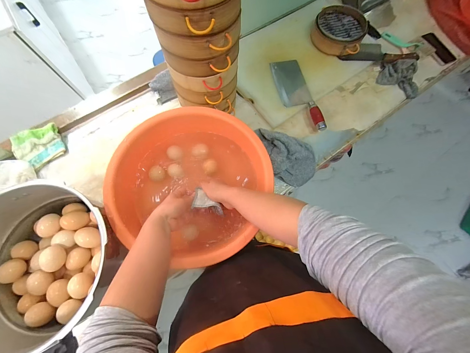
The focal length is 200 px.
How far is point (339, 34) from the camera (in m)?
0.678
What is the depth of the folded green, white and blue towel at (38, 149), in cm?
57.7
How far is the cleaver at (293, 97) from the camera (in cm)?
66.4
